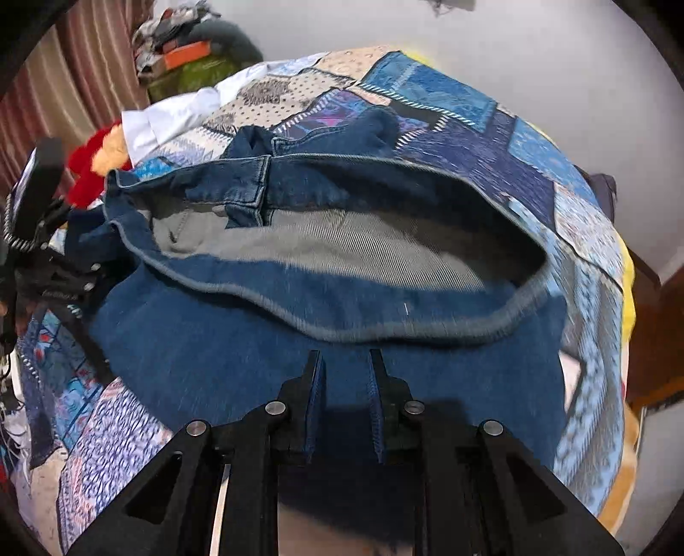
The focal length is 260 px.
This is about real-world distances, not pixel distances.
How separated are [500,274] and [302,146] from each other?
189mm

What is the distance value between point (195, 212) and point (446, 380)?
0.783 feet

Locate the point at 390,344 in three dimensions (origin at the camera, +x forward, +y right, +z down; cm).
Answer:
(12.7, 2.3, 2.8)

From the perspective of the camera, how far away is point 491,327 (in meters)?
0.120

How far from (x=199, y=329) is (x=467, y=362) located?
146mm

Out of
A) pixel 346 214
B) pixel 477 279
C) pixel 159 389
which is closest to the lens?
pixel 159 389

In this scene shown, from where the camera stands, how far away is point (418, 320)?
5.00 inches

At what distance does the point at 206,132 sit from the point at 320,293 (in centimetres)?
41.6

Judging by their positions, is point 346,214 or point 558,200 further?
point 558,200

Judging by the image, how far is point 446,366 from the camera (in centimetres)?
11.8

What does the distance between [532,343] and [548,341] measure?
1.6cm

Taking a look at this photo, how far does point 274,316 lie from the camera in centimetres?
13.9

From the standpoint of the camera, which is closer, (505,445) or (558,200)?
(505,445)

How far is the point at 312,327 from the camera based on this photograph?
130 mm

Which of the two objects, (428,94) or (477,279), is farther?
(428,94)

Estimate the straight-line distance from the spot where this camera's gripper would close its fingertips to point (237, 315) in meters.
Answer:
0.066

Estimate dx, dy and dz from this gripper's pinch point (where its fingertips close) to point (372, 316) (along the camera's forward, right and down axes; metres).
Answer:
(0.002, 0.013, -0.022)

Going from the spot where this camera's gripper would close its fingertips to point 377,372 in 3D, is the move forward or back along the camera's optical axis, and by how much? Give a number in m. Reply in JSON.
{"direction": "back", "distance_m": 0.034}

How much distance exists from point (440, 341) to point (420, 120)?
1.339ft

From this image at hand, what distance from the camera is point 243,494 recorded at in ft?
0.133

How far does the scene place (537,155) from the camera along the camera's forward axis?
1.040 ft

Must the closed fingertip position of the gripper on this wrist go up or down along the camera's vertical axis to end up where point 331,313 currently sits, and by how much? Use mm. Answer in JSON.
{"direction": "up", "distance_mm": 24}

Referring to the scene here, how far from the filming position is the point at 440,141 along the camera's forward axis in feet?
0.891

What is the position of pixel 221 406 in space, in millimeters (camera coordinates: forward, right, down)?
(106, -59, 56)

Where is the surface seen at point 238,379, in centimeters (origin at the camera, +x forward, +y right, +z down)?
(11.5, -5.2, 4.4)

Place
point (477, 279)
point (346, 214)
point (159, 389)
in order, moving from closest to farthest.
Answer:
point (159, 389), point (477, 279), point (346, 214)

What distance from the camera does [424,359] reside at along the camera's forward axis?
0.121 meters
